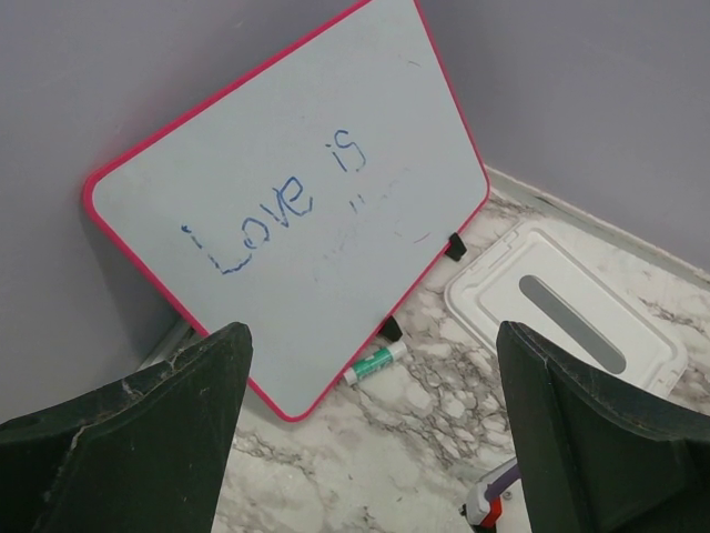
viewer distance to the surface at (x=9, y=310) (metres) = 0.364
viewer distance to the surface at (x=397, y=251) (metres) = 0.568
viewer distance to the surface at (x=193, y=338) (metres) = 0.575
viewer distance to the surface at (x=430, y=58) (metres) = 0.566
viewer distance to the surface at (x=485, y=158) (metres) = 0.748
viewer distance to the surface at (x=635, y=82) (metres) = 0.545
